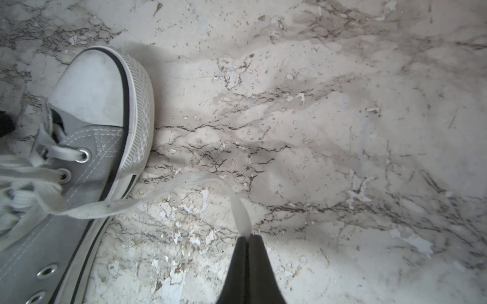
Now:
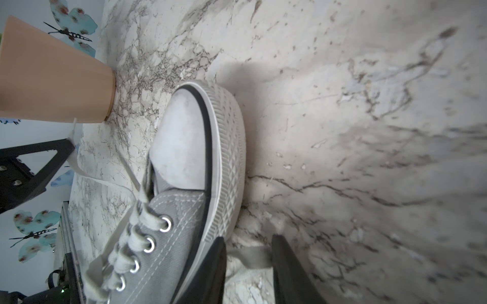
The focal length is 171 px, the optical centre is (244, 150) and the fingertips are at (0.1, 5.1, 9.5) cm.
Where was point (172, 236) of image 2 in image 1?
[90, 165]
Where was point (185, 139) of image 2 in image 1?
[103, 88]
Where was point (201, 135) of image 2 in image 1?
[119, 86]
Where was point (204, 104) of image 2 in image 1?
[121, 64]
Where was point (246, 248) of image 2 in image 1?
[156, 179]
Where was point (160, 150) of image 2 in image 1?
[70, 97]
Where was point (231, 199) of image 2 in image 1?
[144, 137]
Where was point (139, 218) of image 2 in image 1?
[46, 155]
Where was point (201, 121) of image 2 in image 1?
[118, 76]
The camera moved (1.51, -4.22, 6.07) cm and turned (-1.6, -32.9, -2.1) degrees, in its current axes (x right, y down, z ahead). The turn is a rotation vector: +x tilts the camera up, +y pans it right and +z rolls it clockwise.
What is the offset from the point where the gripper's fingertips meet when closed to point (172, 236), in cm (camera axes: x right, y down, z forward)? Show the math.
Match in image 1: (90, 165)
Lens distortion: small
Without the rotation = (90, 165) rotated by (1.6, 32.9, 2.1) degrees = (216, 154)
Disparity in y = 154 - 236 = -82 px
Pixels from centre = 154 - 150 = 4 px
Depth = (focal length × move down - pixels from centre × move ahead) / disparity = (171 × (-4.22) - 4 × 6.07) / (-82) = (-721.62 - 24.28) / (-82) = -745.9 / (-82) = 9.1 cm
Right of the camera ≈ -3.9 cm
Down from the camera ≈ 4.3 cm
Offset = (right, down, depth) - fingertips = (-3.9, 4.3, 9.1) - (0.1, 5.1, 9.5) = (-4.0, -0.8, -0.4) cm
Between the fingers? maybe
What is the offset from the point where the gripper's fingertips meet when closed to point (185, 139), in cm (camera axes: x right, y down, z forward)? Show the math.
Match in image 1: (103, 88)
Lens distortion: small, but non-square pixels can throw off triangulation
Depth ≈ 9.3 cm
Right of the camera = (x - centre x) × depth / focal length = (185 - 244) × 9.3 / 171 = -3.2 cm
Down from the camera = (y - centre y) × depth / focal length = (139 - 150) × 9.3 / 171 = -0.6 cm
Offset = (right, down, depth) - fingertips = (-3.2, -0.6, 9.3) - (0.1, 5.1, 9.5) = (-3.3, -5.7, -0.2) cm
Between the fingers? no
